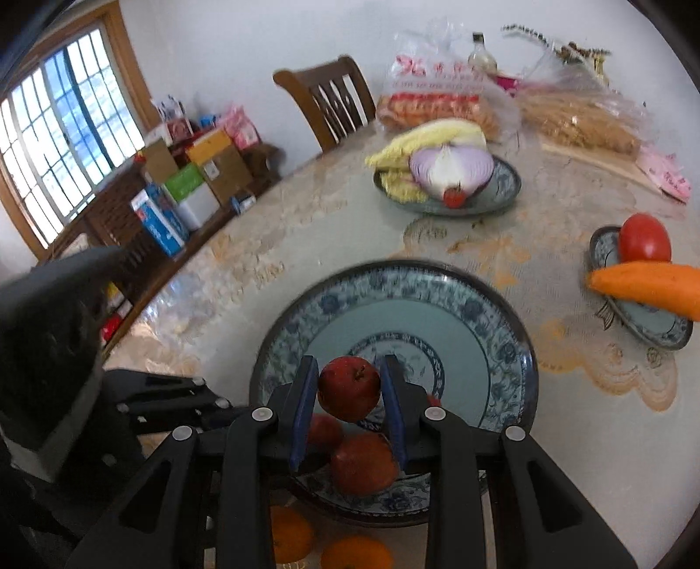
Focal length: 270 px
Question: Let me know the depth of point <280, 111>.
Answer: 1.228 metres.

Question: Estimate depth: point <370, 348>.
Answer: 0.175 metres.

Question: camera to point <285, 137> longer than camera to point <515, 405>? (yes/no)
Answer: Yes.

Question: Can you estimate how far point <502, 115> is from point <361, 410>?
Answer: 0.488 metres.

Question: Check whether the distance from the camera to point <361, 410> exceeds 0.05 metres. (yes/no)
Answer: Yes.

